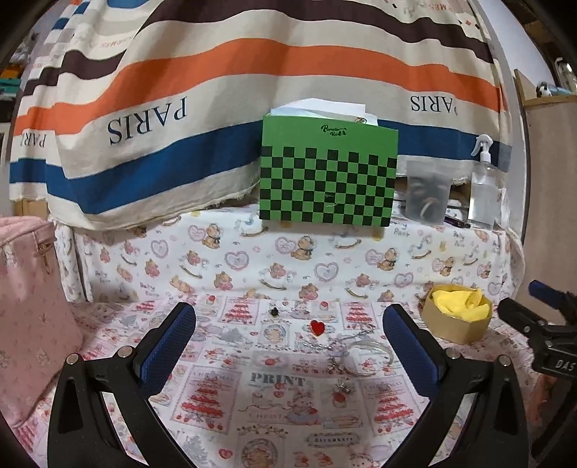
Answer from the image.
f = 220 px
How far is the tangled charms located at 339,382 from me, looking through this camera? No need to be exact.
8 inches
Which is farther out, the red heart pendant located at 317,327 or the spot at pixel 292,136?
the red heart pendant located at 317,327
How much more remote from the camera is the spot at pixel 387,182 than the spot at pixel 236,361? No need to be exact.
2 inches
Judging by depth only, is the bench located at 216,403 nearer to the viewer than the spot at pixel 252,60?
yes
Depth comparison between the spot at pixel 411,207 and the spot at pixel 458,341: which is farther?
the spot at pixel 411,207
